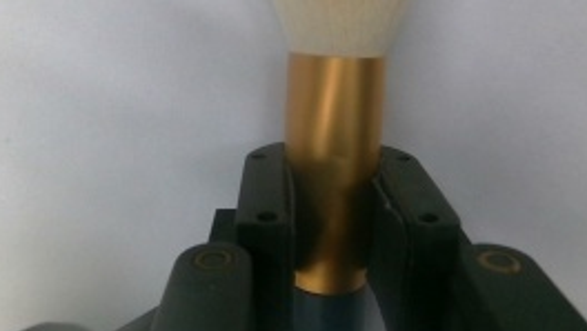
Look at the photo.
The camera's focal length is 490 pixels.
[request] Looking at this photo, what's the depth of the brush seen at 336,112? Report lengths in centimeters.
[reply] Roughly 7.4 centimeters from the viewpoint.
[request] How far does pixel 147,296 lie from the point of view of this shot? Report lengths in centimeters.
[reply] Pixel 147,296 sits about 11.6 centimeters away.
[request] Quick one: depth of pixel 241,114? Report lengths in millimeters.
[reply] Somewhere near 105 millimeters.
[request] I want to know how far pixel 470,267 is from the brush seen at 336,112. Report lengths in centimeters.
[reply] About 2.9 centimeters.
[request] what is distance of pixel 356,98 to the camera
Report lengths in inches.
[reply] The depth is 2.9 inches.
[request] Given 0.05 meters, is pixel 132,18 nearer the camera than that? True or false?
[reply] false
